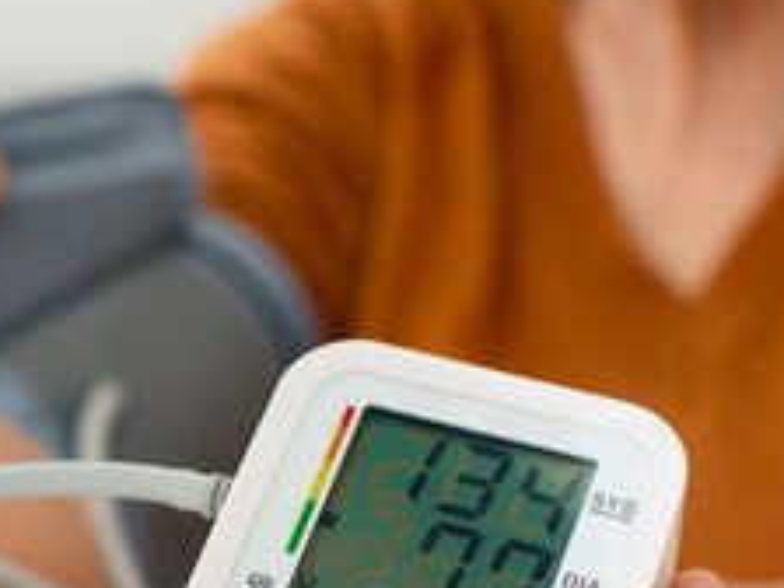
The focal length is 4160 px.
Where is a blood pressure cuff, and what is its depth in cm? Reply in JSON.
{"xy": [110, 299], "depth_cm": 146.8}
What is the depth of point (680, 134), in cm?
153.6
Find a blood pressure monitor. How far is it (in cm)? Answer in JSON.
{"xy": [397, 582], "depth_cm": 101.5}
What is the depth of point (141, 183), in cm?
150.5
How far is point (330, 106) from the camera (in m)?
1.543
